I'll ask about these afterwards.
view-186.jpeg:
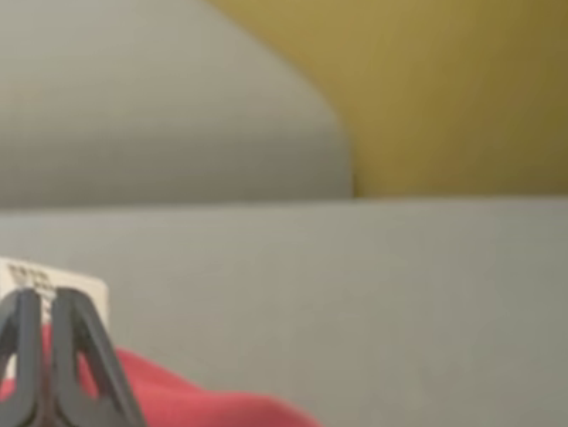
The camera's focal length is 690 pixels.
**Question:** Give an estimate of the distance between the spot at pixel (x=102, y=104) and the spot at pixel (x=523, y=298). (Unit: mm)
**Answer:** approx. 315 mm

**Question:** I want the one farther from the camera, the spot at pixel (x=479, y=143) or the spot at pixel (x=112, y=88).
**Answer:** the spot at pixel (x=479, y=143)

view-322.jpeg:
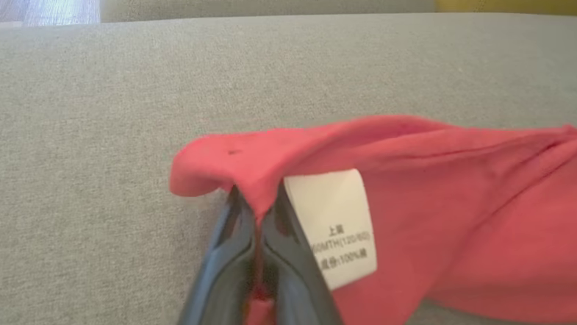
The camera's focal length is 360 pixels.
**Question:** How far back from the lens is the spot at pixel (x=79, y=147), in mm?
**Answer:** approx. 207 mm

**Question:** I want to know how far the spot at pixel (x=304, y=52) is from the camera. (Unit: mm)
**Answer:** approx. 319 mm

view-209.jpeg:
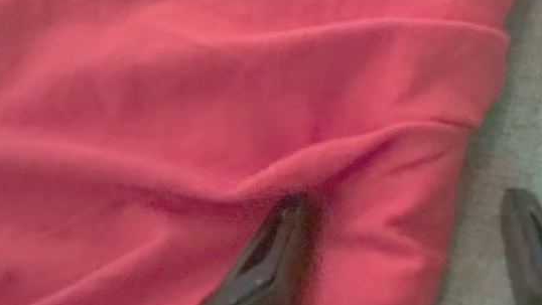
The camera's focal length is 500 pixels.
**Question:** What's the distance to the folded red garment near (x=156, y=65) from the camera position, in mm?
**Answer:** approx. 108 mm

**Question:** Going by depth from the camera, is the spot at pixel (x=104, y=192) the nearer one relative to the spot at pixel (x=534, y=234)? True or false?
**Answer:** false

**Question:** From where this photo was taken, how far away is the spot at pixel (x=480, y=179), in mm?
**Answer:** approx. 98 mm

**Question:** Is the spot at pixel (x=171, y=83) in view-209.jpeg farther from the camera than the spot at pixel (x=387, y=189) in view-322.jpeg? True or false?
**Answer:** false

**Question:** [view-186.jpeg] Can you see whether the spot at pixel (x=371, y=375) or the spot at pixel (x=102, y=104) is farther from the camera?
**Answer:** the spot at pixel (x=102, y=104)

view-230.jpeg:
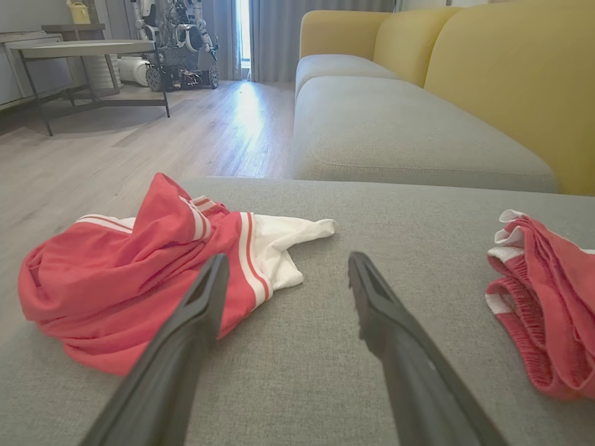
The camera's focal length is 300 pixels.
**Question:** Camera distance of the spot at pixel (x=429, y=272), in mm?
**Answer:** approx. 282 mm

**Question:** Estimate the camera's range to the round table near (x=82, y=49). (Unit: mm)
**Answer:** approx. 1578 mm

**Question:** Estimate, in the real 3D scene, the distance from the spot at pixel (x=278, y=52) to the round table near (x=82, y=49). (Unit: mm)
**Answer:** approx. 2268 mm

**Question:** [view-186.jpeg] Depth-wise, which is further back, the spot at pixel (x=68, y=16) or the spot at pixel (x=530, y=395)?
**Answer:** the spot at pixel (x=68, y=16)

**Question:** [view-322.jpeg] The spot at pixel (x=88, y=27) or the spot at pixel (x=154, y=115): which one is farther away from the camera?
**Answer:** the spot at pixel (x=88, y=27)

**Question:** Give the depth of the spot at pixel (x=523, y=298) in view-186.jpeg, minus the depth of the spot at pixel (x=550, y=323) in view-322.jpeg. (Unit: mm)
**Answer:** 236 mm

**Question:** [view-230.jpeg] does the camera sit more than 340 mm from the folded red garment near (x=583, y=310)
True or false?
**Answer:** false

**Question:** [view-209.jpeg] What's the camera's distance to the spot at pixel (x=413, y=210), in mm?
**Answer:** approx. 84 mm

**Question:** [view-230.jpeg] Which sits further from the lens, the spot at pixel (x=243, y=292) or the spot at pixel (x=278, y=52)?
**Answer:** the spot at pixel (x=278, y=52)

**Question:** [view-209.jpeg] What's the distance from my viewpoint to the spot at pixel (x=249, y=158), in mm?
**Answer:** approx. 102 mm

